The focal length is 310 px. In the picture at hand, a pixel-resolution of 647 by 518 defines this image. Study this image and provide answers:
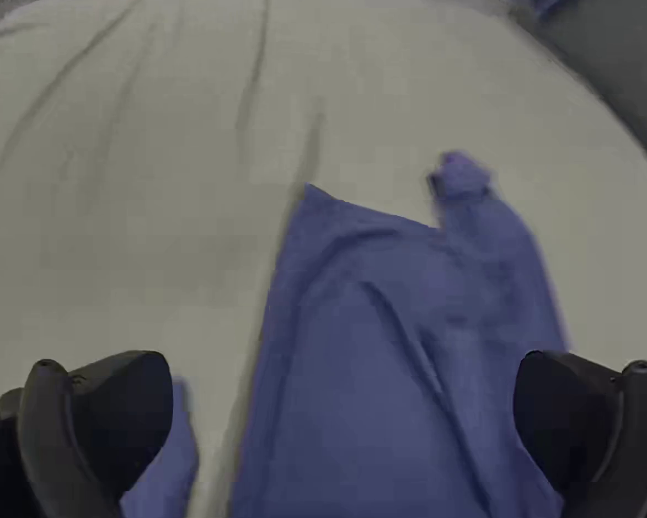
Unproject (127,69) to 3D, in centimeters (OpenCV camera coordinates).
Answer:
(-30.5, -26.9, 35.5)

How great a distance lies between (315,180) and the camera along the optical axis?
0.300 metres

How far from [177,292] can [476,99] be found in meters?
0.506

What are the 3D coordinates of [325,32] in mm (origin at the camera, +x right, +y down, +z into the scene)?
(-1, -414, 476)

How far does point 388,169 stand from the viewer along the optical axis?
319mm

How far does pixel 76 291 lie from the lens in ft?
0.701

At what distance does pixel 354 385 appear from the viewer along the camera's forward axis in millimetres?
216

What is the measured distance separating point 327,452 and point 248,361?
0.083 m

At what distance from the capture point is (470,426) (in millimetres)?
207

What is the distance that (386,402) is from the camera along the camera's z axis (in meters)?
0.212

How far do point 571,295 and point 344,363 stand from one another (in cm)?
25.6

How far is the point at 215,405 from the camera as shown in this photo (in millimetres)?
197

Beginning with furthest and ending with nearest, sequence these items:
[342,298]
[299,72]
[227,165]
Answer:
[299,72] → [227,165] → [342,298]

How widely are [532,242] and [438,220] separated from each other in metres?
0.118

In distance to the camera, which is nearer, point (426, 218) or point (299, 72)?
point (426, 218)

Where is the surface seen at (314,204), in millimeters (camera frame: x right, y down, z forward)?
(-8, -50, 284)

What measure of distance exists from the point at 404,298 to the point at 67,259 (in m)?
0.296

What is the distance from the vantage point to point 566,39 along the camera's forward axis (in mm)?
607

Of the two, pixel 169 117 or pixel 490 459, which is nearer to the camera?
pixel 490 459

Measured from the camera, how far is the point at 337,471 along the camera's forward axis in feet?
0.610

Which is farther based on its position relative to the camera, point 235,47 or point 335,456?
point 235,47

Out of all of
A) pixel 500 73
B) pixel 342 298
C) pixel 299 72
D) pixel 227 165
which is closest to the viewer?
pixel 342 298

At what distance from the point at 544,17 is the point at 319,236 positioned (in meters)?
1.125
